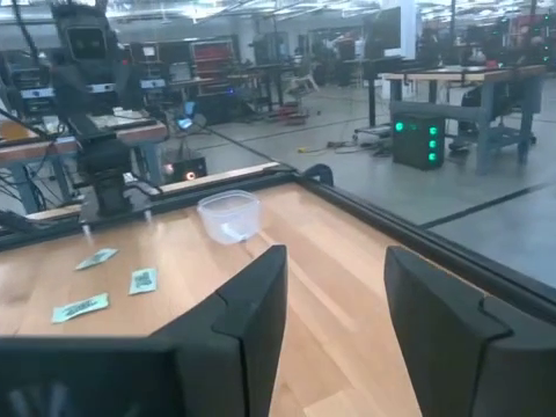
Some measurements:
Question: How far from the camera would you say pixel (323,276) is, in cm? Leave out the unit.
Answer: 46.6

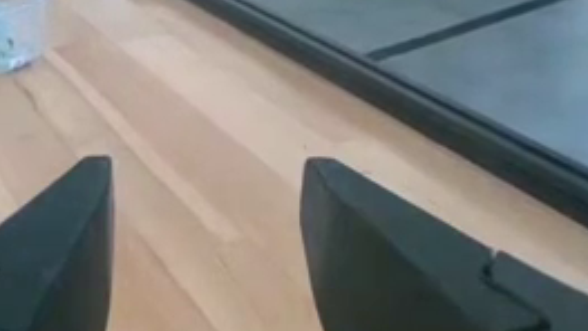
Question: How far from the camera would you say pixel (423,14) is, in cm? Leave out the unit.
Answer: 278.1

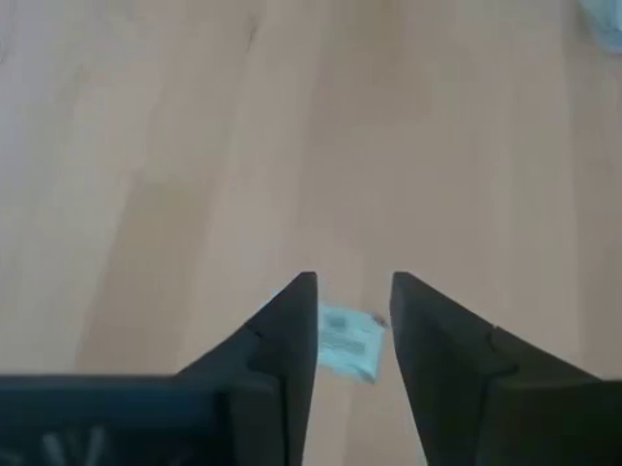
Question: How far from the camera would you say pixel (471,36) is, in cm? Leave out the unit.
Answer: 32.2

